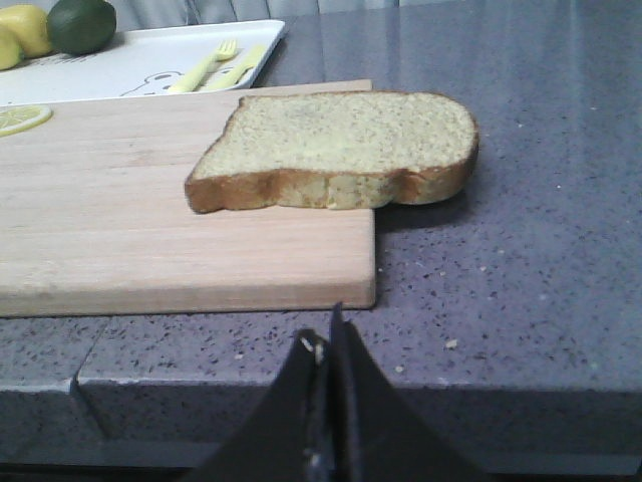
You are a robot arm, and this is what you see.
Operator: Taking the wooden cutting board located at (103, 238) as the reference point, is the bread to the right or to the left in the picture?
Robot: right
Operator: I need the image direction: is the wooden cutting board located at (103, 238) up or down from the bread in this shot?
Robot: down
